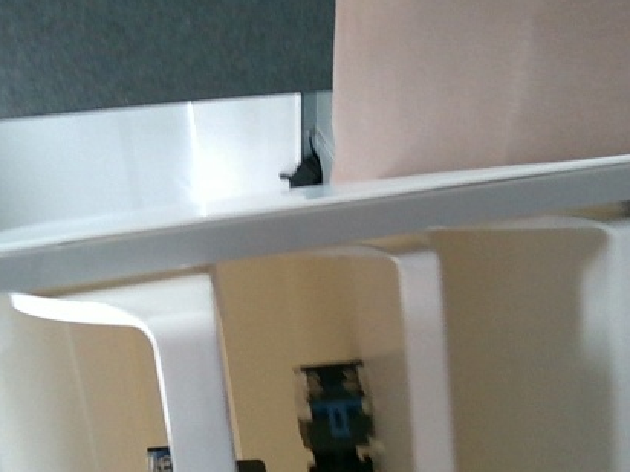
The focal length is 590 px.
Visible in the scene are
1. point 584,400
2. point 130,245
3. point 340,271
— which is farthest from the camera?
point 340,271

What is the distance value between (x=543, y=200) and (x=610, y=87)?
0.087 meters

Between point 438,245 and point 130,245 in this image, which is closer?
point 130,245

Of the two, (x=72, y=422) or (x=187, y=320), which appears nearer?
(x=187, y=320)

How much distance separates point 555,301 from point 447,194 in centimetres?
9.1

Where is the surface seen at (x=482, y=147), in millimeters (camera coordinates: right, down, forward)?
(88, -46, 328)

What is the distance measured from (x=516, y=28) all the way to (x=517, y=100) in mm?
32

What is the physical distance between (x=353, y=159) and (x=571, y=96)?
329mm

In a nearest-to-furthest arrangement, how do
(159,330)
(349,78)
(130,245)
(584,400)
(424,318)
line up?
(159,330) < (130,245) < (424,318) < (584,400) < (349,78)

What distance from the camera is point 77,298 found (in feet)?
0.460

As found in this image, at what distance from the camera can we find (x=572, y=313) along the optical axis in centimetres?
21.7

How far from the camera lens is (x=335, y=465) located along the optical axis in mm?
266

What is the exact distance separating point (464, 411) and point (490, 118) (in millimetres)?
152

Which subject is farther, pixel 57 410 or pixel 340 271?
pixel 340 271

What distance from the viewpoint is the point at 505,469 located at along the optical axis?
284 millimetres

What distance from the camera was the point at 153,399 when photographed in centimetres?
26.9

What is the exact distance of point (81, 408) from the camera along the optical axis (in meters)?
0.252

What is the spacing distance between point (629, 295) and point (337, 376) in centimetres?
12.7

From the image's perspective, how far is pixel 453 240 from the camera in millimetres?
259

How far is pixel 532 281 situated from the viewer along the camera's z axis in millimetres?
239

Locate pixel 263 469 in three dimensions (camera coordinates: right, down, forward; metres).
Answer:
(-0.013, 0.060, 0.145)

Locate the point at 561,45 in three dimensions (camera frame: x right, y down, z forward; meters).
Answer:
(0.100, -0.077, 0.257)

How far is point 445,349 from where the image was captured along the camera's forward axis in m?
0.176
